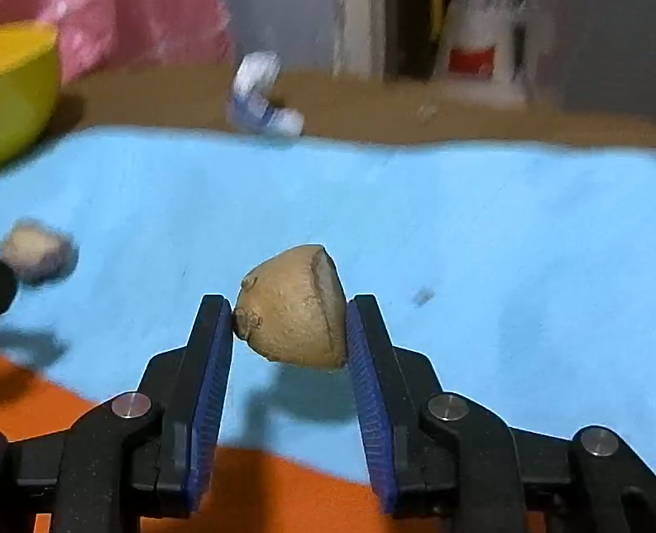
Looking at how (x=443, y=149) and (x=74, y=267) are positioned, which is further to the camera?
(x=443, y=149)

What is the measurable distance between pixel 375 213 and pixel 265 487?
0.384 feet

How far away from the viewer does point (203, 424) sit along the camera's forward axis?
0.258ft

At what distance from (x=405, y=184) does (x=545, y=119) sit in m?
0.086

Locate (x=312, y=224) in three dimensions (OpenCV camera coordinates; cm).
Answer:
(-0.6, -1.7, 20.4)

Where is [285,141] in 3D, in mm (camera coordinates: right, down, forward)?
(-20, -59, 236)

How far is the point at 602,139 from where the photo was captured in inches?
8.06

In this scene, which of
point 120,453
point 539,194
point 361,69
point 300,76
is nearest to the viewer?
point 120,453

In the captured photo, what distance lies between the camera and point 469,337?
0.158 m

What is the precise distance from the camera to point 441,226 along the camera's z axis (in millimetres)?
193

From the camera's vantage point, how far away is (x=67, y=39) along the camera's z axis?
1.278 ft

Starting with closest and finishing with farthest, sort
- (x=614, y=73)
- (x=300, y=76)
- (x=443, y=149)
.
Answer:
(x=443, y=149), (x=300, y=76), (x=614, y=73)

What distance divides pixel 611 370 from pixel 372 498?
0.074m

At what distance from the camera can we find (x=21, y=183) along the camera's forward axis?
0.239 metres

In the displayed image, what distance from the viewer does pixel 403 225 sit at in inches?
7.77

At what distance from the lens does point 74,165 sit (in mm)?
244

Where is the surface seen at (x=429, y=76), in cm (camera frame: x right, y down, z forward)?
(32.4, -57.5, 147.6)

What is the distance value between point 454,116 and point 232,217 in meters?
0.119

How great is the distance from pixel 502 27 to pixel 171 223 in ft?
4.758

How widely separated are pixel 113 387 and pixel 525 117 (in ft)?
0.713

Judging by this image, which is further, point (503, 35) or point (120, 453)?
point (503, 35)

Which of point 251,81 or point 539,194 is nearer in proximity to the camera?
point 539,194

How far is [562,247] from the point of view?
16.9cm
